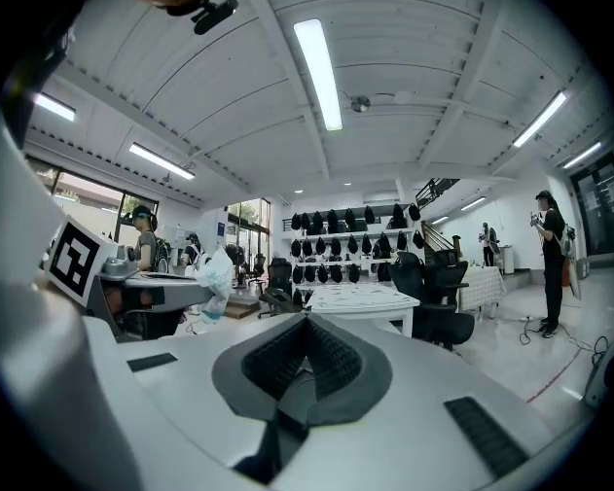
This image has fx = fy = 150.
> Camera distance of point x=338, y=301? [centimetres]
Close to 87.4 cm.
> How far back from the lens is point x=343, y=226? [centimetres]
234.4 cm, roughly.
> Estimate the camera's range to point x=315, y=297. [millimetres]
Maybe 1048 mm.
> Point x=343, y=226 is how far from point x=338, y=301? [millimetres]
I'd say 1661 mm.
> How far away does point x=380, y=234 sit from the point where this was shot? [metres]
Somewhere near 2.043 m.
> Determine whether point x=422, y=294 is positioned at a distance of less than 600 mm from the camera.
no
